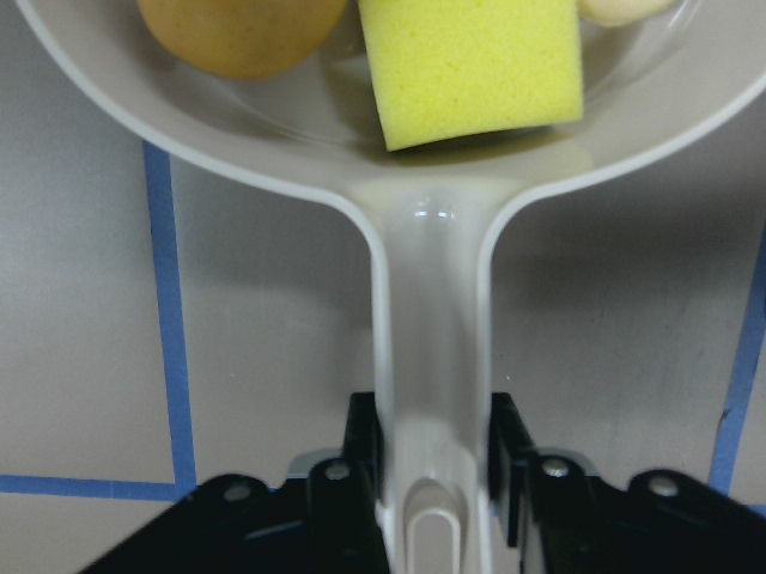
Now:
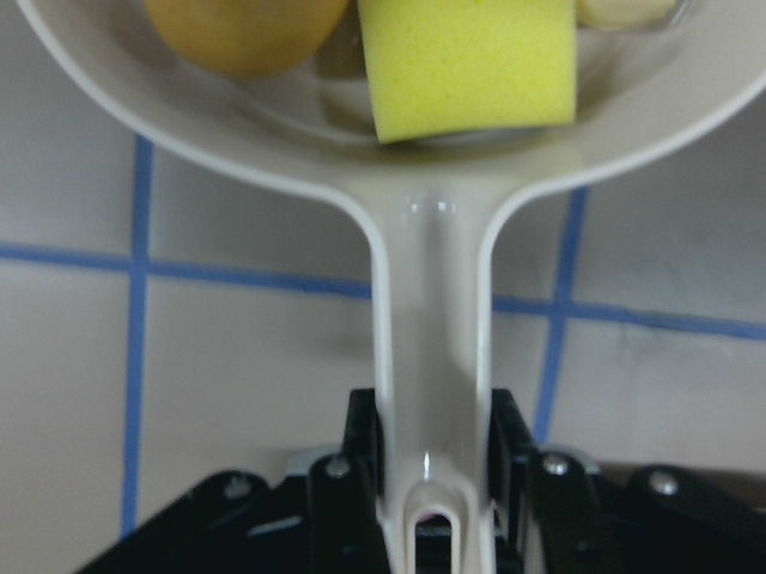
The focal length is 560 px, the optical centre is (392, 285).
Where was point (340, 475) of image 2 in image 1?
on the gripper
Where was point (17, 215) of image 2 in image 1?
[29, 443]
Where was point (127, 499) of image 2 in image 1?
out of view
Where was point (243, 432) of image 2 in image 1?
out of view
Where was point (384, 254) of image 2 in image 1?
moved
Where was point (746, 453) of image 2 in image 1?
out of view
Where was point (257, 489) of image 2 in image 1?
on the gripper
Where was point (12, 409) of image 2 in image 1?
out of view
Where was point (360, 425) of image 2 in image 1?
on the gripper
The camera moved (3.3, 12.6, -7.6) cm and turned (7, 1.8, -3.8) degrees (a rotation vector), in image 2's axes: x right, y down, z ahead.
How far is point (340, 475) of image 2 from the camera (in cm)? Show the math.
In image 1: it moves with the camera, so can't triangulate
Estimated depth ≈ 11.0 cm
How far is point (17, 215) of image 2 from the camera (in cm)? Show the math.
In image 1: (29, 443)
Lens distortion: small
Corrected for the turn = (29, 443) rotated by (-7, -1.8, 3.8) degrees = (-25, 497)
Shift in y = 497 - 215 = 282 px
Pixels from centre = 497 - 285 = 212 px
Depth = (focal length · move down - pixels from centre · move ahead) / shift = (560 · 12.6 - 212 · (-7.6)) / 282 = (7056 - (-1611.2)) / 282 = 8667.2 / 282 = 30.7 cm
